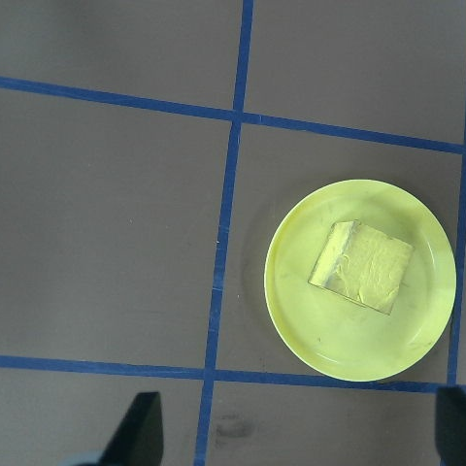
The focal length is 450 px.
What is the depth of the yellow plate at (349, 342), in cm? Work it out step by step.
Physical span: about 18.3 cm
Opposite edges: (291, 349), (429, 210)
Span in the image = sqrt((429 - 291)^2 + (349 - 210)^2) = 196 px
Distance from the camera = focal length * physical span / span in the image = 450 * 18.3 / 196 = 42.0 cm
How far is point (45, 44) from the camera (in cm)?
39.1
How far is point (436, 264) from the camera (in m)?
0.43
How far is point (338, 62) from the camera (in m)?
0.43
